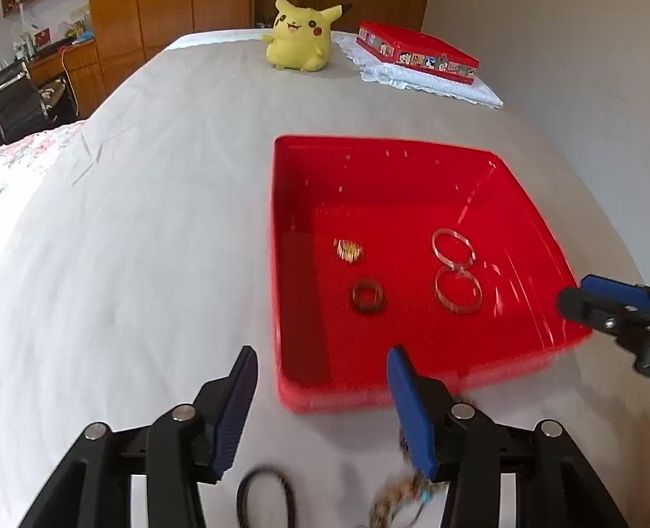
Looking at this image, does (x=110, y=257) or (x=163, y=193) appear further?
(x=163, y=193)

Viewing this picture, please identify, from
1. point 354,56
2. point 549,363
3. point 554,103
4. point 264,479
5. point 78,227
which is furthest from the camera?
point 554,103

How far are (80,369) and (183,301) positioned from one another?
4.42 inches

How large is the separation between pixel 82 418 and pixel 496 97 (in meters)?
0.901

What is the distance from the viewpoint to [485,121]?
525 mm

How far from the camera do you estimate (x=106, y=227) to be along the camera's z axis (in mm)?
274

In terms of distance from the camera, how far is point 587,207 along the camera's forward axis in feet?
1.359

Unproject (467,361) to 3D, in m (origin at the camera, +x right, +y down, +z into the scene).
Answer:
(0.119, 0.080, 0.234)

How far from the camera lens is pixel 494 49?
1.232 m

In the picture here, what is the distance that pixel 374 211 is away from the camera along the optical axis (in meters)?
0.321

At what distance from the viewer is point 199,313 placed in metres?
0.234

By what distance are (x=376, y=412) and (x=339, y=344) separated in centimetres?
5.9

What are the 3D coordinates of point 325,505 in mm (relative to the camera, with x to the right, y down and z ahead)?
(1, 158, 160)

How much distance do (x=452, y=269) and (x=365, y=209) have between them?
107 mm

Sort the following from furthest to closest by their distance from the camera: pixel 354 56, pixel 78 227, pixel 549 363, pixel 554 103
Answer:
pixel 554 103, pixel 354 56, pixel 78 227, pixel 549 363

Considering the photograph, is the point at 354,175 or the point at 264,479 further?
the point at 354,175

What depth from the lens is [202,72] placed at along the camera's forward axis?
20.85 inches

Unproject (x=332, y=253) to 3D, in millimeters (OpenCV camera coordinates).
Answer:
(6, -9, 283)

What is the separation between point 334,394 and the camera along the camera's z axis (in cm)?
15.8

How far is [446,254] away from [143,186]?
1.122 feet

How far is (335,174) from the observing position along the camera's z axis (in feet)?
1.043

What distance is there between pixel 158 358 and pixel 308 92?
1.552ft
